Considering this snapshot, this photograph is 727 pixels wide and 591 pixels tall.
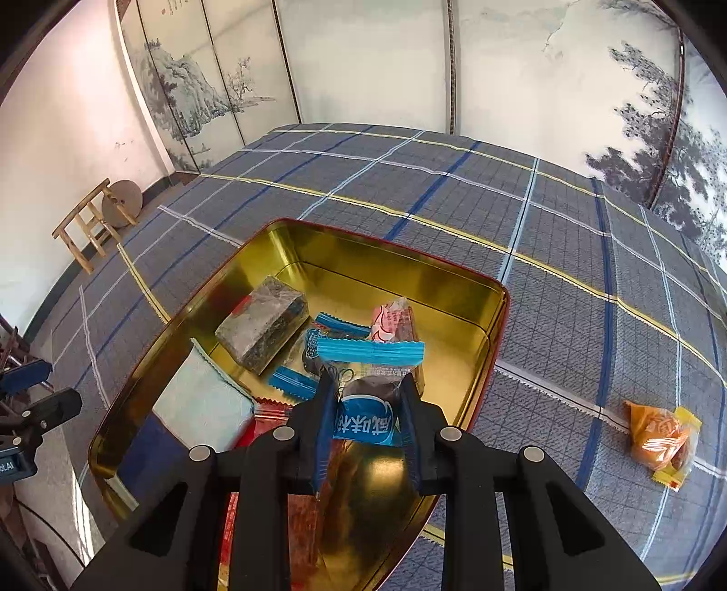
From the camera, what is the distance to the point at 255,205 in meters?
0.318

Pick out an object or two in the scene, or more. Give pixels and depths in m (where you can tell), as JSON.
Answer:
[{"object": "plaid-covered bench", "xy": [545, 291], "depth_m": 0.193}, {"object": "red wrapper", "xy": [263, 420], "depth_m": 0.135}, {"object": "open gold-lined tin", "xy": [390, 268], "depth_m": 0.184}, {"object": "blue-and-clear snack packet", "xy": [365, 416]}, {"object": "pink-printed wrapper", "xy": [392, 320], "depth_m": 0.153}, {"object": "grey foil-wrapped block", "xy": [263, 323], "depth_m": 0.167}]

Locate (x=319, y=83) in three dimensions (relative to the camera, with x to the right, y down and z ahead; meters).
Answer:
(-0.128, -0.641, 0.599)

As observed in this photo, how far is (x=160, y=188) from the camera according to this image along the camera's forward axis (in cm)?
218.3

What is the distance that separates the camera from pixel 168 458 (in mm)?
112

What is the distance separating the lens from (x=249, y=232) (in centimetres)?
28.2

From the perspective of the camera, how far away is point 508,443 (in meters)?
0.132

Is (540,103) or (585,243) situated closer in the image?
(585,243)

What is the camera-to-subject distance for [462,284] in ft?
0.517

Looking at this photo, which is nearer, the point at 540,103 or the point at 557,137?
the point at 540,103

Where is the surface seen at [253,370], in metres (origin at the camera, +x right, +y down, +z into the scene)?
(-0.071, 0.040, 0.166)

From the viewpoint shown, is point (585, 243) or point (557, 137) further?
point (557, 137)

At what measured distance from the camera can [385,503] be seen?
0.401 ft

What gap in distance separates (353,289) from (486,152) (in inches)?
13.28

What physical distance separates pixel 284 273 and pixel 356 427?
159 millimetres

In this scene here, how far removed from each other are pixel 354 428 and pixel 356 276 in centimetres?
13.0

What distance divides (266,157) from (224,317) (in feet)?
1.239

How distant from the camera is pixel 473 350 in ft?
0.559
